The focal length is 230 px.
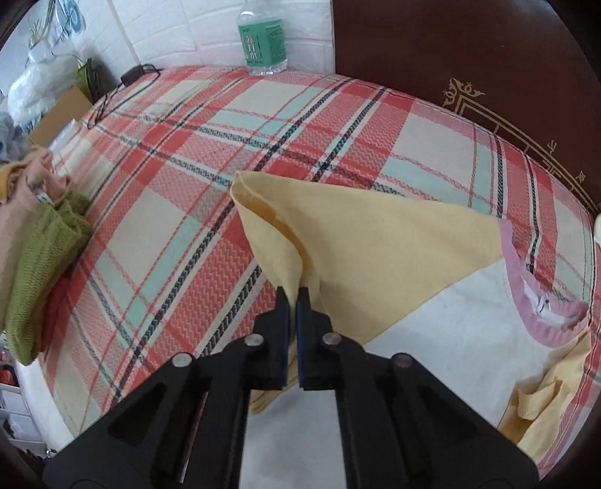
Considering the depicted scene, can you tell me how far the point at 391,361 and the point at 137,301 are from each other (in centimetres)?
17.9

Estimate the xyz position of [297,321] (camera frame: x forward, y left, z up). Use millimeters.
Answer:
(93, -3, -35)

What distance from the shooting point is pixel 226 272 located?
0.495 feet

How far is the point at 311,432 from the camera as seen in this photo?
0.10 meters

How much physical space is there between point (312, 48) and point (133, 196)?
312 mm

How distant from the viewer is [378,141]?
0.590 feet

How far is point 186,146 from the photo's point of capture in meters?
0.22

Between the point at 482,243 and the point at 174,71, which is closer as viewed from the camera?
the point at 482,243

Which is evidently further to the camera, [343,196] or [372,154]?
[372,154]

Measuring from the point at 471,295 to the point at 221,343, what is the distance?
159 millimetres

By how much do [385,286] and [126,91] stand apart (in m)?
0.69

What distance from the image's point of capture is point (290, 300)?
111 mm

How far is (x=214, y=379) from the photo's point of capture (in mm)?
57

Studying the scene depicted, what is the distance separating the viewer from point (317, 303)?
0.412ft

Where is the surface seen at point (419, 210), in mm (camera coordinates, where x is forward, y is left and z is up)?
(137, -85, 18)

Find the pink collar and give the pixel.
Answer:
[526,301]

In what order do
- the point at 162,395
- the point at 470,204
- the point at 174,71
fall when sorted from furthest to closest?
1. the point at 174,71
2. the point at 470,204
3. the point at 162,395

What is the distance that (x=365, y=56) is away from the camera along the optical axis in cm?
21.9
